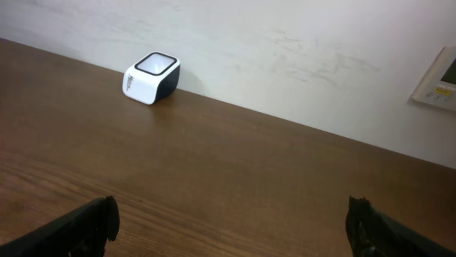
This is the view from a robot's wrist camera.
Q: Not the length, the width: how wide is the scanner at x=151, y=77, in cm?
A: 12.2 cm
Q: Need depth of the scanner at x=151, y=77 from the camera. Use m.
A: 0.505 m
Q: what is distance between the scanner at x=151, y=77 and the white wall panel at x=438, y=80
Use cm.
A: 63.2 cm
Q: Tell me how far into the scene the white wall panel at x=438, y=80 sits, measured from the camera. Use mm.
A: 506 mm
